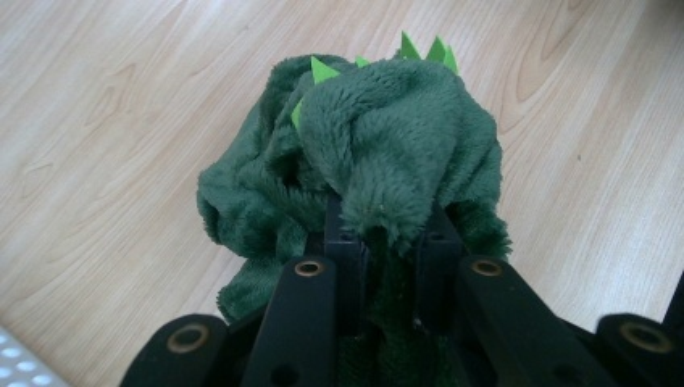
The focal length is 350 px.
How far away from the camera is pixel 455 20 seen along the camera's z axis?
0.876 ft

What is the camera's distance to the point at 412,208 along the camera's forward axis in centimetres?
8.0

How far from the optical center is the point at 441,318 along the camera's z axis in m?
0.081

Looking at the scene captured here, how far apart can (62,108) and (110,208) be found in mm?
97

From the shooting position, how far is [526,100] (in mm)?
247

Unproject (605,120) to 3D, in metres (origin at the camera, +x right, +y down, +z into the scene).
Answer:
(0.182, -0.051, 0.239)

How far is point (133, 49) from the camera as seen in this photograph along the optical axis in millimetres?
282

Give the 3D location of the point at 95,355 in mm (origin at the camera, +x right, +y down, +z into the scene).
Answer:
(-162, 106, 228)

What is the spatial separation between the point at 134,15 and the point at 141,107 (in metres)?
0.087

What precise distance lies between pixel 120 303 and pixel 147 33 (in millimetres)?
213

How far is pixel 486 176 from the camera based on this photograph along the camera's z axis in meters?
0.103

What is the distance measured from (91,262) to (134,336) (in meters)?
0.062

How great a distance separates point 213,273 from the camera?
235mm

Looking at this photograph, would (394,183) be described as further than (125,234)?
No

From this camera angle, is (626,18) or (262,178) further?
(626,18)

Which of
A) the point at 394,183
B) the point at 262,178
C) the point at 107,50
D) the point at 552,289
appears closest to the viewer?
the point at 394,183

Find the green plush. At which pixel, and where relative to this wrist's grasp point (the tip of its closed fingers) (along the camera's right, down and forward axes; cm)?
(379,152), offset (0.0, -1.8, -2.7)

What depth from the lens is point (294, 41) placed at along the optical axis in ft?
0.895
